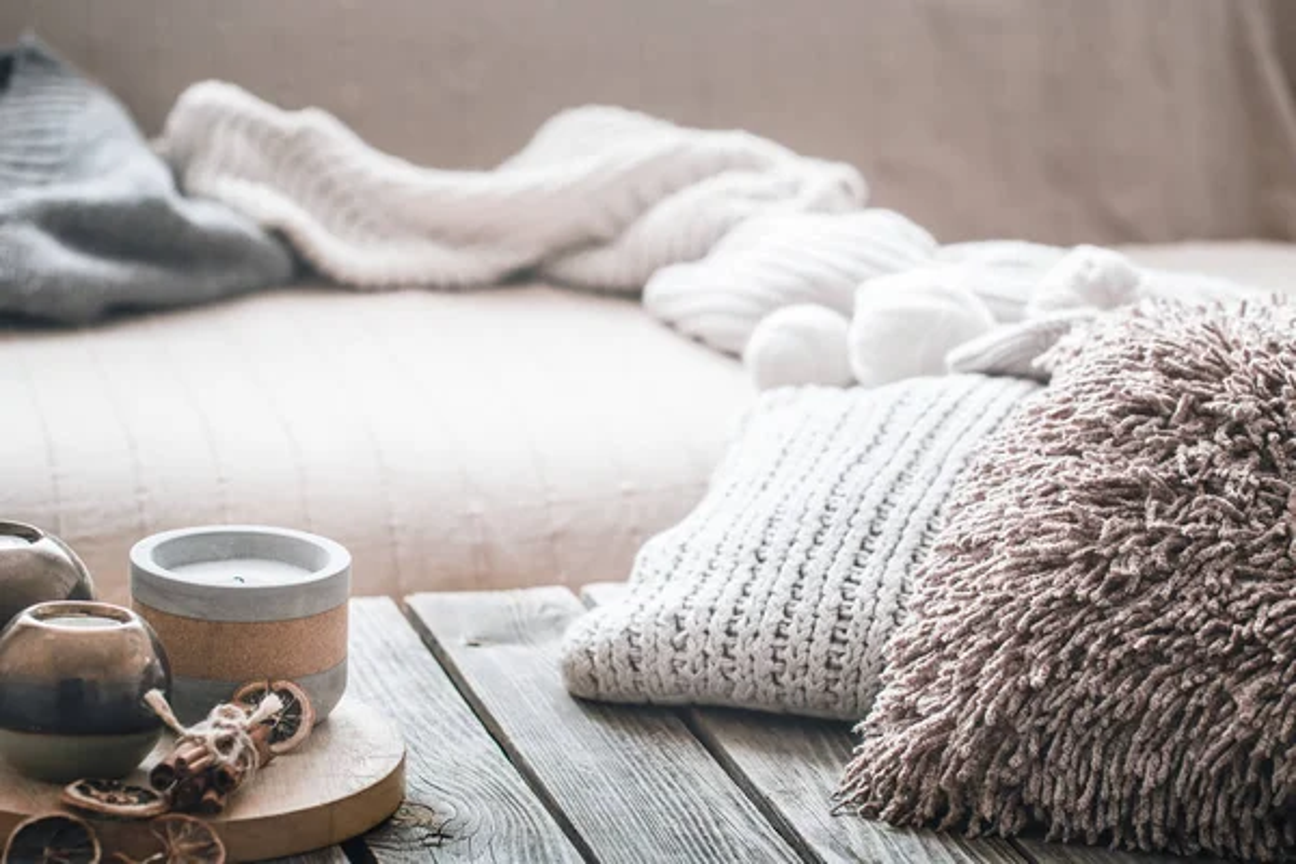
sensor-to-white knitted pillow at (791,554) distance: 1.4 m
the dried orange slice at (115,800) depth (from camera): 1.1 m
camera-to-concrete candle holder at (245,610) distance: 1.2 m
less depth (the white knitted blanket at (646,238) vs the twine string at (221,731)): the twine string
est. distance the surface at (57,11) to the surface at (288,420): 0.8 m
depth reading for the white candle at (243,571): 1.2 m
